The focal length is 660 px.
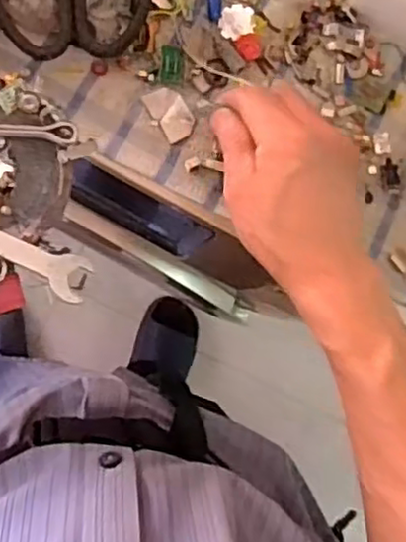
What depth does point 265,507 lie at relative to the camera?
385 mm

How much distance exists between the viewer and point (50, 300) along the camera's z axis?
1.355 metres

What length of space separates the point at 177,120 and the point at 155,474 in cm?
22.1

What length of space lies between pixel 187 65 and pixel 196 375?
0.988m

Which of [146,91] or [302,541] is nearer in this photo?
[302,541]

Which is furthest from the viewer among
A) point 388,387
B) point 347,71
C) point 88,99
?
point 347,71

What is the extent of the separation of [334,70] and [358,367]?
21.5 cm

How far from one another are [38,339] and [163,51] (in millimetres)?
1030

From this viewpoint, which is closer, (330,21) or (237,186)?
(237,186)

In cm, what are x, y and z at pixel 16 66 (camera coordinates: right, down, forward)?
(-12.7, -13.8, 42.2)

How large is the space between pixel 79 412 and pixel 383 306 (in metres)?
0.193

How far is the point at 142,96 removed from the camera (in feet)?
1.444

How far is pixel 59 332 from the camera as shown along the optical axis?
4.599 feet

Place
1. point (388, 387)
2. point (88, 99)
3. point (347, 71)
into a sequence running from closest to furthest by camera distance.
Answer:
point (388, 387)
point (88, 99)
point (347, 71)

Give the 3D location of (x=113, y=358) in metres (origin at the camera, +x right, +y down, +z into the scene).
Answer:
(-0.196, 0.180, 1.457)

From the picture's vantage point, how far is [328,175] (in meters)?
0.391

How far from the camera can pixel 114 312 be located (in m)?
1.456

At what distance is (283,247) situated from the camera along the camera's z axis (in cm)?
38.1

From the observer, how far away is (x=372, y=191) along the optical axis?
485 mm

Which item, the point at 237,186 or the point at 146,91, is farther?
the point at 146,91

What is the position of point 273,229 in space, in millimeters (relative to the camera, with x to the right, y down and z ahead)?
(38, -25, 380)

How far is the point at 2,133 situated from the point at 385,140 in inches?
11.22

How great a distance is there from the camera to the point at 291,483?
50.5 cm
